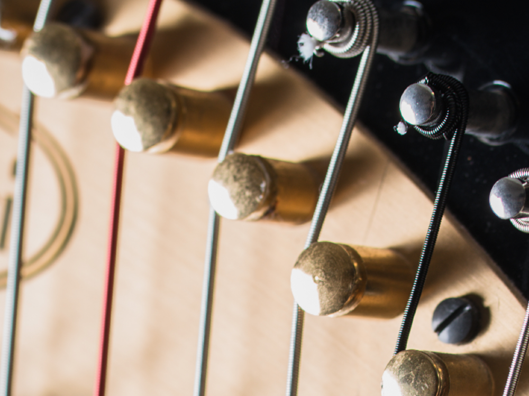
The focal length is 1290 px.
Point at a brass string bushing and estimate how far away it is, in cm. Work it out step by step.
Location: (170, 119)
Opposite edges: (112, 113), (225, 125)
Size in the image = √((225 − 112)² + (125 − 113)²) = 114 px
Real size ≈ 1.7 cm
Distance = focal length × real size / size in the image = 1290 × 1.7 / 114 = 19.2 cm
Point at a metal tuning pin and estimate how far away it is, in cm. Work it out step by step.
Location: (349, 28)
Opposite edges: (307, 22), (428, 35)
Size in the image = √((428 − 307)² + (35 − 22)²) = 122 px
Real size ≈ 1.7 cm
Distance = focal length × real size / size in the image = 1290 × 1.7 / 122 = 18.0 cm
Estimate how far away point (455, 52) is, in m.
0.190
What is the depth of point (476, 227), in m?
0.191
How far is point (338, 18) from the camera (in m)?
0.175
